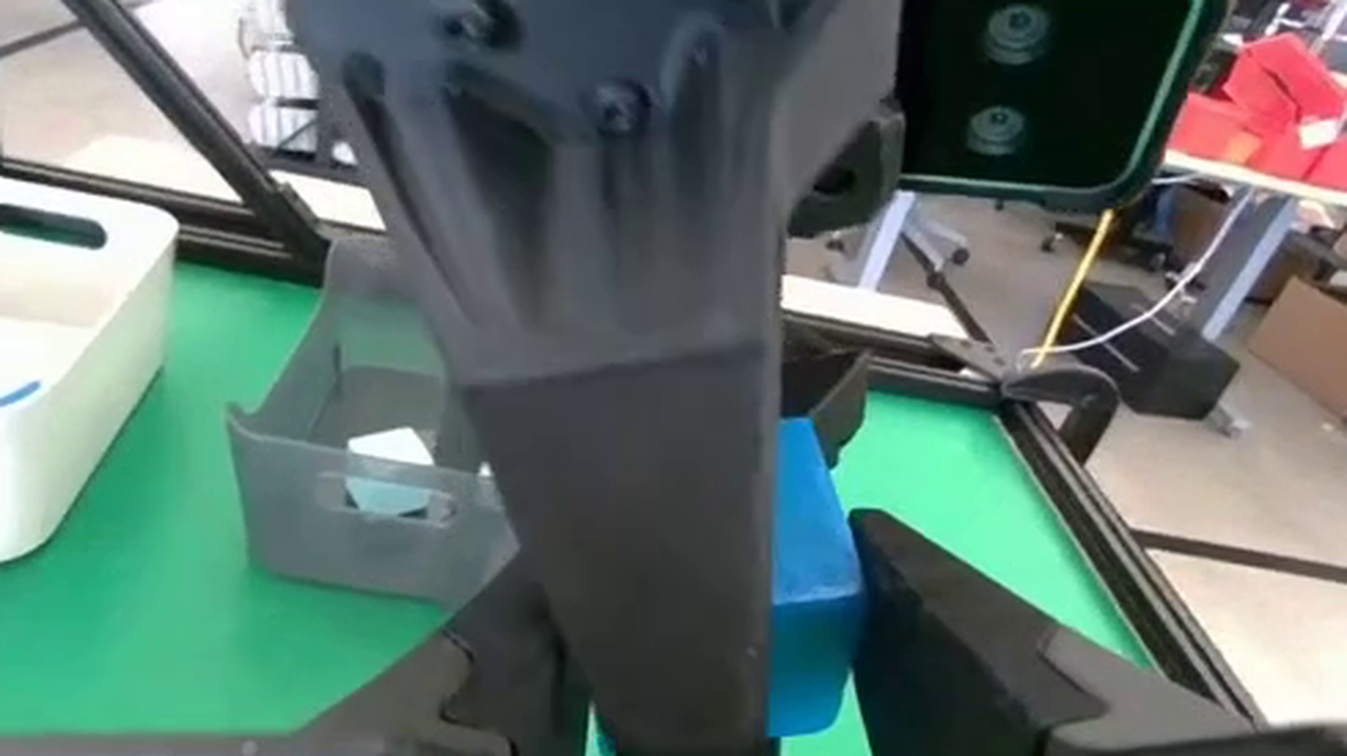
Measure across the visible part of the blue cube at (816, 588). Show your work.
Real span: about 3.3 cm
Opposite edges: (813, 733), (820, 450)
Apparent span = sqrt((820 - 813)^2 + (733 - 450)^2) = 283 px
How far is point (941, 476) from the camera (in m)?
0.553
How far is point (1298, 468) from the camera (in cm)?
251.1
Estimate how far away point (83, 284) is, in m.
0.457
